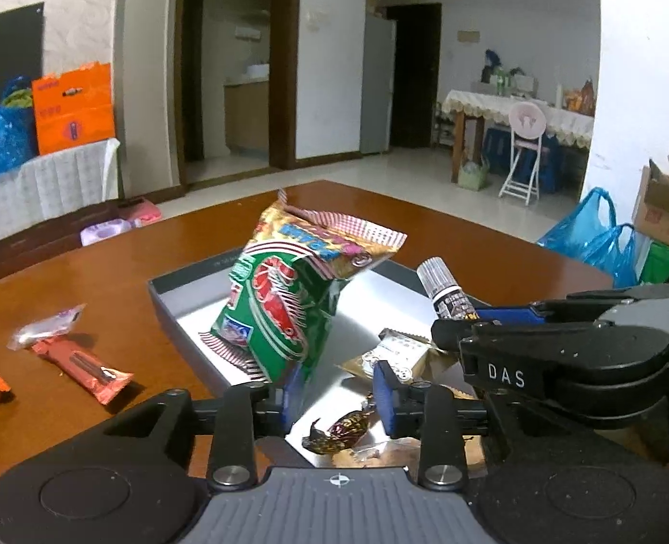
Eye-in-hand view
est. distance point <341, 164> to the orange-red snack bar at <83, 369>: 122.1 inches.
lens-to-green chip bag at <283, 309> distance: 7.5 inches.
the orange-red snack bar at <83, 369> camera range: 8.0 inches.
